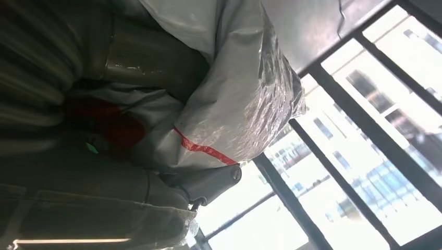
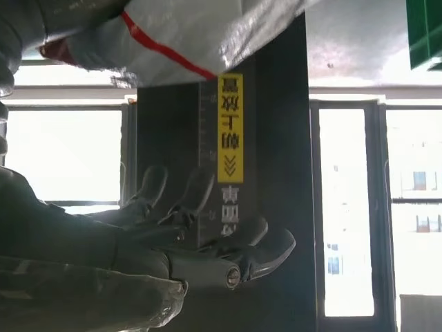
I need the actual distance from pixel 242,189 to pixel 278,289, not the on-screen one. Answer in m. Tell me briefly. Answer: Estimated: 0.09 metres.
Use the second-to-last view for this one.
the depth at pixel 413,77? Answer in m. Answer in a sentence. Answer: I'd estimate 2.03 metres.
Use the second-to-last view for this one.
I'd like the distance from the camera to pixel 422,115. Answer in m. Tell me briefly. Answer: 2.02 metres or so.
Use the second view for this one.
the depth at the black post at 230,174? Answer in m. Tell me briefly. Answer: About 0.25 metres from the camera.
